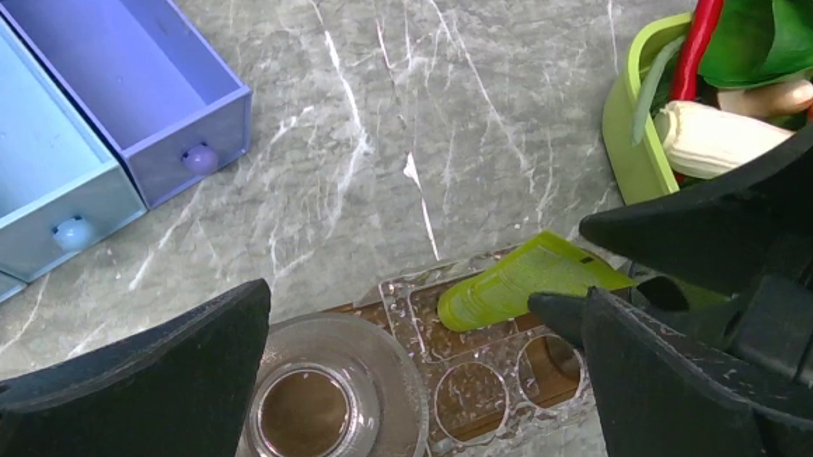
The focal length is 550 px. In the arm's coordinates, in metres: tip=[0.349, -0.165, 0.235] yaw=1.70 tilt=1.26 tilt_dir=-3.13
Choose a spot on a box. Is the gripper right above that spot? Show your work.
Box: pixel (147, 82)
Spot straight below the gripper: (363, 344)
Offset right in the picture ≈ -0.131 m
Offset up in the picture ≈ 0.178 m
Picture right, in the arm's axes = (cos(yaw), sin(yaw)) = (cos(1.70), sin(1.70)) = (-0.129, 0.992)
Picture up, in the arm's axes = (-sin(yaw), cos(yaw)) = (-0.992, -0.129)
Move = offset right · picture right + offset up · picture up = -0.131 · (-0.129, 0.992) + 0.178 · (-0.992, -0.129) = (-0.160, -0.153) m
New position = tip + move = (0.349, -0.165) + (-0.160, -0.153) = (0.189, -0.318) m
Length of the move = √((-0.160)² + (-0.153)²) = 0.221 m
Lined up (within 0.02 m)? 0.221 ≥ 0.02, so no
